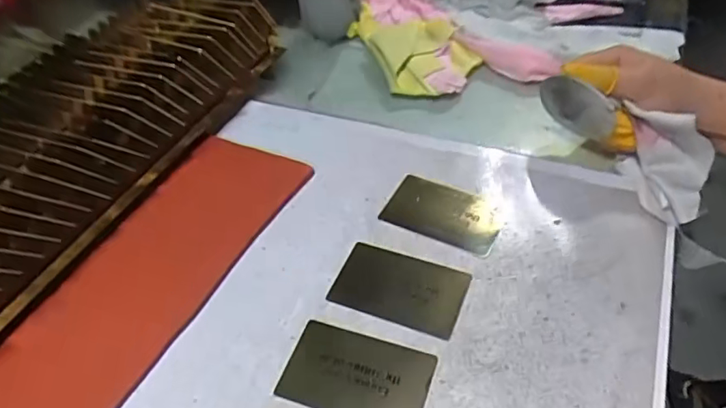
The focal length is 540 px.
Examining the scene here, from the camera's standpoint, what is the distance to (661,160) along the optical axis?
395 mm

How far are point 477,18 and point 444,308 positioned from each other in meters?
0.361

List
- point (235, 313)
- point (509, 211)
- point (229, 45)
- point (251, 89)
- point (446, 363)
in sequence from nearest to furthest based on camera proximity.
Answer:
point (446, 363) < point (235, 313) < point (509, 211) < point (229, 45) < point (251, 89)

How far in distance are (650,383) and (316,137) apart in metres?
0.310

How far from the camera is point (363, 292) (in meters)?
0.357

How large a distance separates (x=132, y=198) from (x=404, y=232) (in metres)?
0.212

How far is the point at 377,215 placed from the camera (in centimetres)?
40.5

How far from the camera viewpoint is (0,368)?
0.336m

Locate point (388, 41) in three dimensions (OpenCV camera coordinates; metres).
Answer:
(0.028, -0.177, 0.589)

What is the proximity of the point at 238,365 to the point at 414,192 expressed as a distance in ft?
0.594

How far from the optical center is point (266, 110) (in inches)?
20.13

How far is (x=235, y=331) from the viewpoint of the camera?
345mm

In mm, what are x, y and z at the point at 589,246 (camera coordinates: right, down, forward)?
(154, 29, 369)

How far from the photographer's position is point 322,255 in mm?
384

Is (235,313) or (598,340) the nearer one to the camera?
(598,340)

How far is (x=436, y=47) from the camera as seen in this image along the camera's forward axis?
1.832 feet

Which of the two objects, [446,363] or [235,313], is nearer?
[446,363]

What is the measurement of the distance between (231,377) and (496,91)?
0.338m

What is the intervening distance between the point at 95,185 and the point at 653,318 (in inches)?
14.50

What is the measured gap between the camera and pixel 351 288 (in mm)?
362

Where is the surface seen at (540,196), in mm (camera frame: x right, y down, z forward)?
(133, -6, 407)

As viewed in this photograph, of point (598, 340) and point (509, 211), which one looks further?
point (509, 211)

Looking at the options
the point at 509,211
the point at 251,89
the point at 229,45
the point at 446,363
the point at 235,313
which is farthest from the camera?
the point at 251,89
